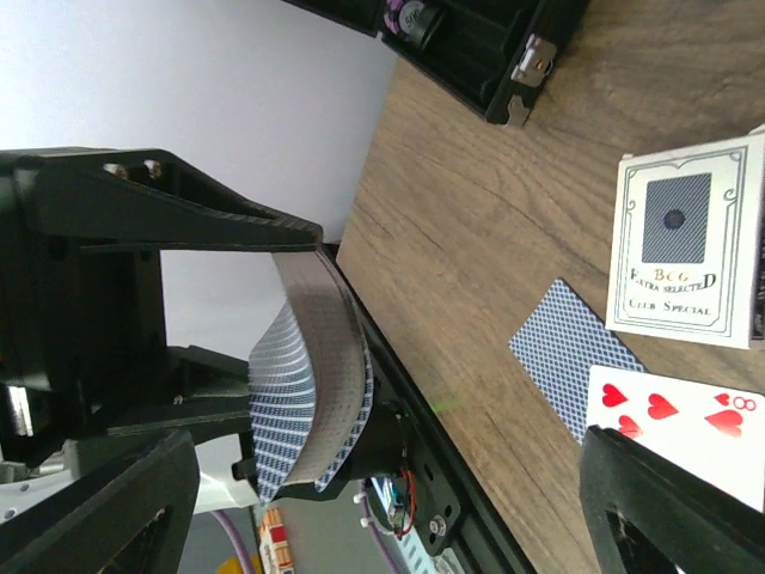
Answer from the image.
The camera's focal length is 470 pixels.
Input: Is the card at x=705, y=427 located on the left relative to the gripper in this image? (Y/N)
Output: N.
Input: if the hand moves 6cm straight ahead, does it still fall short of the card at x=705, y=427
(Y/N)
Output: Y.
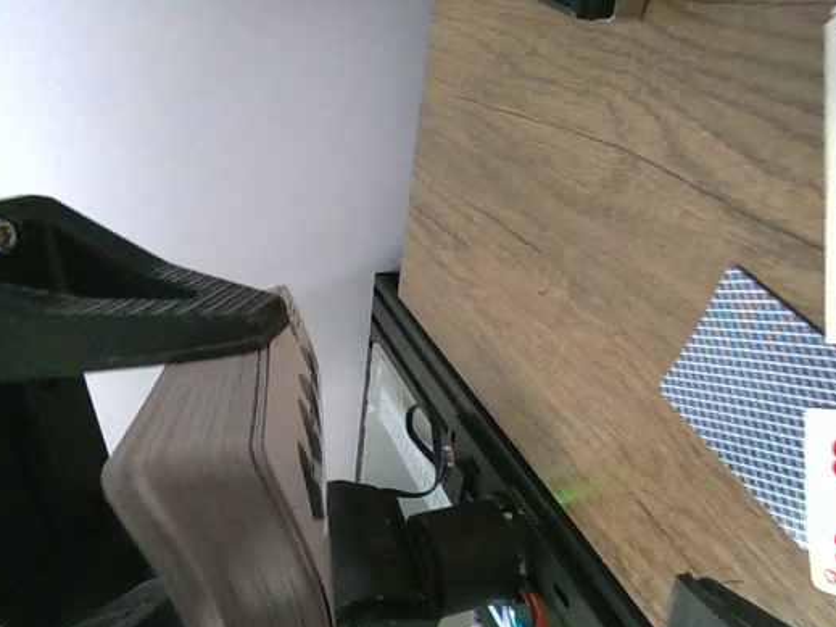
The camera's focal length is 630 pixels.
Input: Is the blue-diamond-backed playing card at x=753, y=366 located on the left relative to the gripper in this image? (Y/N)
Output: N.
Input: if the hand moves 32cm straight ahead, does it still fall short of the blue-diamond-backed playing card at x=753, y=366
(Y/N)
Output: N.
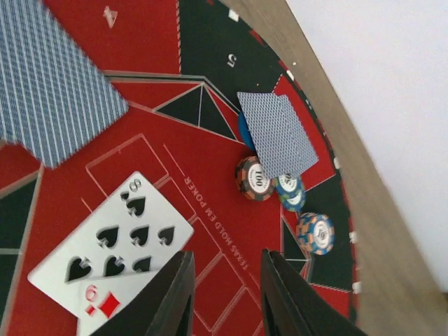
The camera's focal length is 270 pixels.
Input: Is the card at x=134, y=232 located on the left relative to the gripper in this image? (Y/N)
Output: Y.
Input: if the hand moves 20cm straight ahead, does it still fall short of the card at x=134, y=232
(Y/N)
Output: N.
